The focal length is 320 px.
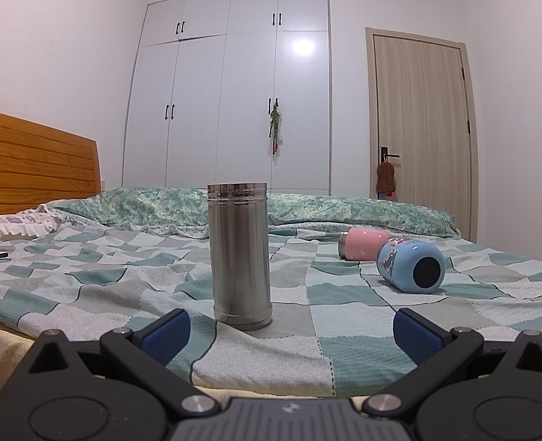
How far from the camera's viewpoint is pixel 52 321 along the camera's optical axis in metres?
0.250

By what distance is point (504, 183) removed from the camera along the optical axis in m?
1.837

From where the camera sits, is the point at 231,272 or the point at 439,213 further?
the point at 439,213

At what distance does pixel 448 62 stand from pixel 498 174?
1.061 metres

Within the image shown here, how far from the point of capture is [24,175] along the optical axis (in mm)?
1331

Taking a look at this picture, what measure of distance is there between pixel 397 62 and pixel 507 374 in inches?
107.35

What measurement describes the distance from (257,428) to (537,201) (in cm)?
216.1

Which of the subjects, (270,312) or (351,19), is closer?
(270,312)

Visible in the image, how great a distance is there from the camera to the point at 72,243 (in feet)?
2.692

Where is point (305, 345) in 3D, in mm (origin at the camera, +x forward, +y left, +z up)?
(253, -28, -105)

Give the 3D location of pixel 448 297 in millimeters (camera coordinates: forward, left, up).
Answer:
(360, -229, -99)

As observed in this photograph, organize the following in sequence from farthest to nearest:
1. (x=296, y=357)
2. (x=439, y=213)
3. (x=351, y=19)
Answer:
(x=351, y=19), (x=439, y=213), (x=296, y=357)

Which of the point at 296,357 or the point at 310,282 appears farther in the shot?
the point at 310,282

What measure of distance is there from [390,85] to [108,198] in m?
2.143

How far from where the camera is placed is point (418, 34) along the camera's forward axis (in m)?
2.194

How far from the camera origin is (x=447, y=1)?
213.1 cm

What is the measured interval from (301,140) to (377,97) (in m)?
0.702

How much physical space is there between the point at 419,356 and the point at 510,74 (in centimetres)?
247.1

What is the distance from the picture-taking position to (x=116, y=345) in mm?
83

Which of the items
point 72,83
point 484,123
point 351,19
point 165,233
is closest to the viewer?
point 165,233

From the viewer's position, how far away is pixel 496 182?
6.353ft

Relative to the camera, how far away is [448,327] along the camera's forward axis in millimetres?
274

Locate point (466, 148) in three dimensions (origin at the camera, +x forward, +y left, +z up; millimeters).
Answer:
(2182, -1567, 604)
